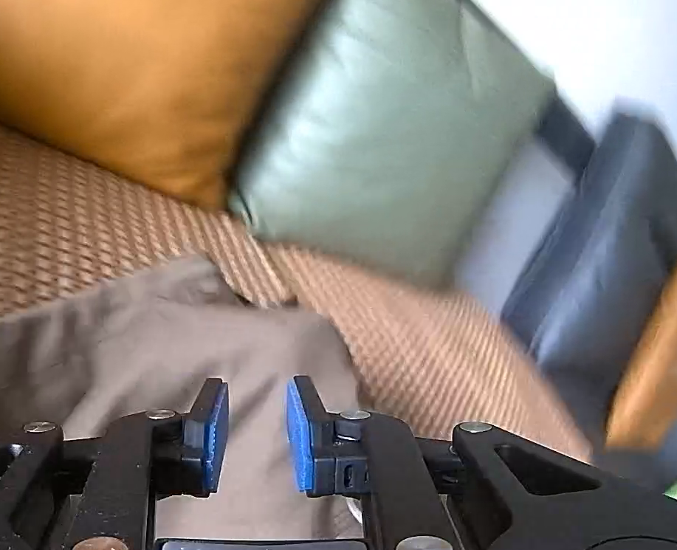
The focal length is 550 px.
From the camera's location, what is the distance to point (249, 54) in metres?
0.504

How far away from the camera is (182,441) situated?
0.327 feet

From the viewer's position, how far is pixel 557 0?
0.828 meters

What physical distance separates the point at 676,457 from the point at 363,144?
1.040 metres

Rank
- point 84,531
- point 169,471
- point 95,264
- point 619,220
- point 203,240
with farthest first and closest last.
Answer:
1. point 619,220
2. point 203,240
3. point 95,264
4. point 169,471
5. point 84,531

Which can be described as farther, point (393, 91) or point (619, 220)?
point (619, 220)

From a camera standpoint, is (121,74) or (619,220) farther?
(619,220)

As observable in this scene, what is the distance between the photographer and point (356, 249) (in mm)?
724

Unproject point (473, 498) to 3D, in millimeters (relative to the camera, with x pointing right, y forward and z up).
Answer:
(23, 83, -36)

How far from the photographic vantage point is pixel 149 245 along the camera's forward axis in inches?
18.12

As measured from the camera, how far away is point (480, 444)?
0.091 metres

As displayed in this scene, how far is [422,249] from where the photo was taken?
0.779 metres

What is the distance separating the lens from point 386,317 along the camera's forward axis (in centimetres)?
67.8

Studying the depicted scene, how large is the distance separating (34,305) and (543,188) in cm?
94.4

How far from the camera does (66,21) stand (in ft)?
1.307

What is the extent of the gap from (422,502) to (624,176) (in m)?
1.073

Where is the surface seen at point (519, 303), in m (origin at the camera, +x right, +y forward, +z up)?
(0.368, 1.072, -0.057)

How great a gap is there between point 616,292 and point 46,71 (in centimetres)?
101.6

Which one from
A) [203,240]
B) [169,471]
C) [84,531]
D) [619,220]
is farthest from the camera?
[619,220]

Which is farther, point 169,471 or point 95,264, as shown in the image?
point 95,264

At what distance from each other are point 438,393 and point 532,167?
56.0 centimetres

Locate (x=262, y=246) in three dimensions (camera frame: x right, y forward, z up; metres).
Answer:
(-0.085, 0.615, 0.032)

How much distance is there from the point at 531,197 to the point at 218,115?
27.58 inches
